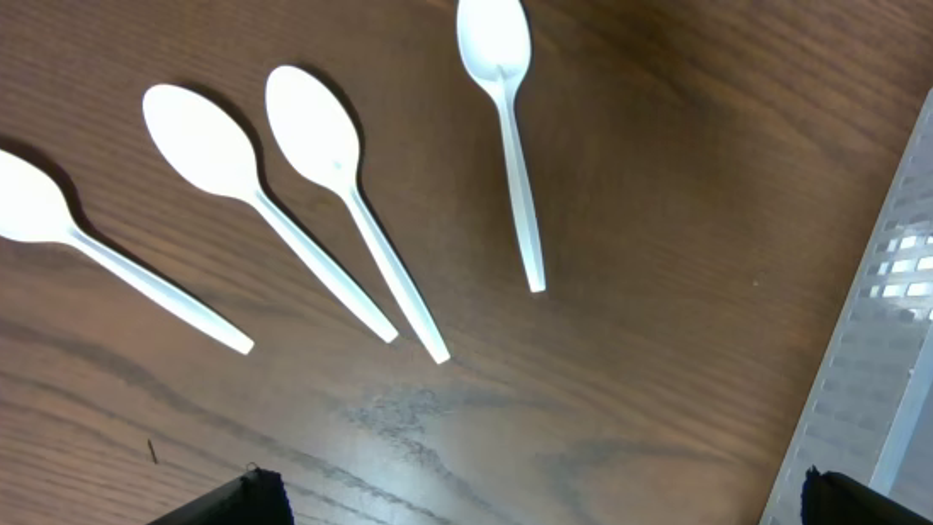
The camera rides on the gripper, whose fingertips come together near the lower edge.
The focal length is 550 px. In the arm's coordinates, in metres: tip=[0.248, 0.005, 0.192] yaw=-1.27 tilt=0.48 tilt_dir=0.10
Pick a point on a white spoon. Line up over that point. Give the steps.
White spoon: pixel (491, 67)
Going straight down, the gripper lands at: (498, 375)
Offset right in the picture ≈ -0.006 m
Offset up in the picture ≈ 0.163 m
Picture right, in the arm's axes = (cos(yaw), sin(yaw)) = (cos(-1.27), sin(-1.27)) = (0.296, -0.955)
Picture up, in the arm's axes = (-sin(yaw), cos(yaw)) = (0.955, 0.296)
Move = offset right × picture right + offset up × picture up = -0.006 × (0.296, -0.955) + 0.163 × (0.955, 0.296) = (0.154, 0.054) m
New position = tip + move = (0.248, 0.005) + (0.154, 0.054) = (0.402, 0.059) m
Distance to move = √(0.154² + 0.054²) = 0.163 m
Already lined up (within 0.02 m)? 0.163 ≥ 0.02, so no
